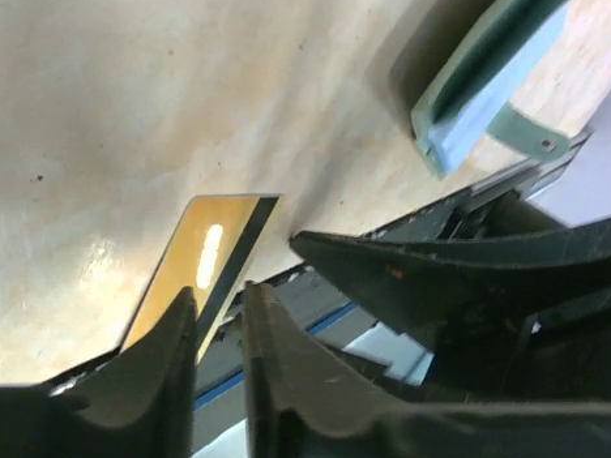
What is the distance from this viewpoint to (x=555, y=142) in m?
0.35

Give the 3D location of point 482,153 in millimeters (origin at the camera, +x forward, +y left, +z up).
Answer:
(398, -117, 51)

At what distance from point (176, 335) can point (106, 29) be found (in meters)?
0.06

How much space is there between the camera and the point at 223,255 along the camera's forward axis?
0.20m

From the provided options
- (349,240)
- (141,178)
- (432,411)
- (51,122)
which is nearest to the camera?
(432,411)

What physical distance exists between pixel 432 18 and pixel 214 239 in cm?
11.4

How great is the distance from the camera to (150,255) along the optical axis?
0.17m

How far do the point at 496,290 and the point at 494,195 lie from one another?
0.28m

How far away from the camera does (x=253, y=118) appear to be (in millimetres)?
165

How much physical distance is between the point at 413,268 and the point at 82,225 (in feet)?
0.43

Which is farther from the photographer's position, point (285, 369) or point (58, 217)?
point (58, 217)

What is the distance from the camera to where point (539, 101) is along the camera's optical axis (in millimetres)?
434

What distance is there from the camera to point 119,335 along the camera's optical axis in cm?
18.1

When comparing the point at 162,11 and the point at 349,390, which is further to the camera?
the point at 162,11

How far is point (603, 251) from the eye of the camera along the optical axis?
18.5 cm

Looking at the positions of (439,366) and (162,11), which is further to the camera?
(439,366)

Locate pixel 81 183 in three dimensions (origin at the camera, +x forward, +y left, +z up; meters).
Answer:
(0.126, 0.052, 0.011)

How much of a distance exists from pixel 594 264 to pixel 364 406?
138 millimetres

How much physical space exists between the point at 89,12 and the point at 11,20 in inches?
0.61

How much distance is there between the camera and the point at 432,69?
0.24 m

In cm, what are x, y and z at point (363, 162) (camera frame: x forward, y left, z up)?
(25.1, -2.4, 2.9)

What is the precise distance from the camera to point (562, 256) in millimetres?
193

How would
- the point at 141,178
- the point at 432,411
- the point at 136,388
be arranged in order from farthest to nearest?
1. the point at 141,178
2. the point at 136,388
3. the point at 432,411
